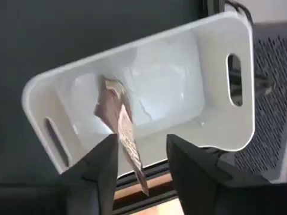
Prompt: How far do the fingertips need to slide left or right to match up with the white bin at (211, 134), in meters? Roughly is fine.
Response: Right 0.10 meters.

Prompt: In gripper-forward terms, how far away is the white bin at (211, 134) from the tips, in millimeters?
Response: 111 millimeters.

